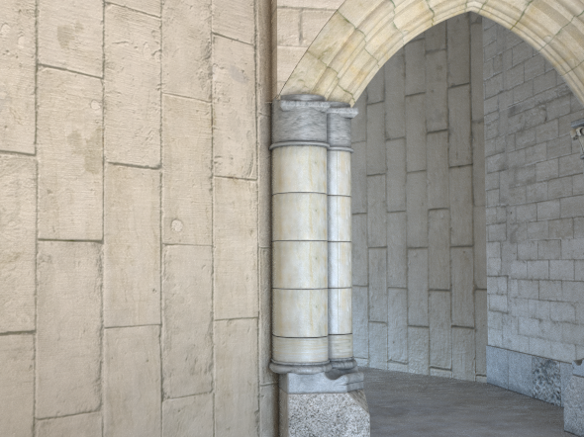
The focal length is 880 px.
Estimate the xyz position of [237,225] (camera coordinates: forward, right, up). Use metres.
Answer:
(4.22, -0.27, -0.04)

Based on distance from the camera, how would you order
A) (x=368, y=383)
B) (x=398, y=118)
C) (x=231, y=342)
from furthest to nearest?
(x=398, y=118) > (x=368, y=383) > (x=231, y=342)

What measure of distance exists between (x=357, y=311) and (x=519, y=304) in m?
2.04

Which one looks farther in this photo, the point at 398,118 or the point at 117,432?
the point at 398,118

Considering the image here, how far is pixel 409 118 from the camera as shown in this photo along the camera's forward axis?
7.82m

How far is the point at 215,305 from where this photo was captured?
408 cm

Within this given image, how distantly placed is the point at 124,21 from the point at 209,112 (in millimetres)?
618

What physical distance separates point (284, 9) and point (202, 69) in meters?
0.57

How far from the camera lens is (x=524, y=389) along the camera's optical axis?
6388mm

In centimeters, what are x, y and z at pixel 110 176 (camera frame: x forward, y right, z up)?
(361, -75, 17)

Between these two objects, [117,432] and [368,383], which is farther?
[368,383]

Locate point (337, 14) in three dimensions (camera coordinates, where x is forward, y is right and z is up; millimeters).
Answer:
(4362, 223, 1015)

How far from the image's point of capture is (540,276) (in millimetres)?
6180

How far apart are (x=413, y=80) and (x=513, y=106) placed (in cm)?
135

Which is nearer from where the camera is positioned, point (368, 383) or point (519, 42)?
point (519, 42)

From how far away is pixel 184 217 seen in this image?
3.94 m

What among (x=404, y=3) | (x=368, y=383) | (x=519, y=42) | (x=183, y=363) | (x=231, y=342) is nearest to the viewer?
(x=183, y=363)

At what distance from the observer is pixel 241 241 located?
4.24 metres

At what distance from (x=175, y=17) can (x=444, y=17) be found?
155 centimetres

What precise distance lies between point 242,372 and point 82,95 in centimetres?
155

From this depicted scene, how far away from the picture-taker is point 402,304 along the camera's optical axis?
7.81m

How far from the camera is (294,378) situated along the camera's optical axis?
4.16 m

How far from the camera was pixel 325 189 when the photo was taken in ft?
14.1
